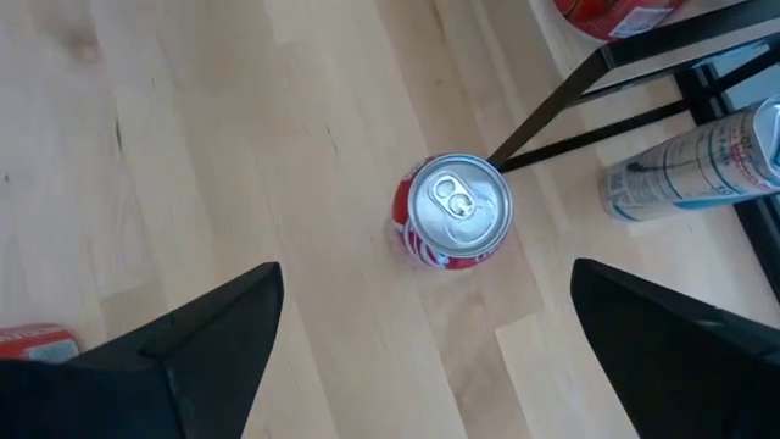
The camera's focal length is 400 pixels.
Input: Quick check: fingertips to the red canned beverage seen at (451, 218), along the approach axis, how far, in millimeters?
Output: 95 mm
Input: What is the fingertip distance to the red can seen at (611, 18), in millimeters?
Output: 154 mm
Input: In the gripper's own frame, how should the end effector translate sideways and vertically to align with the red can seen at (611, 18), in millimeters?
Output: 87 mm right, 78 mm up
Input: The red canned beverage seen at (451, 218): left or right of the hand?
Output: right
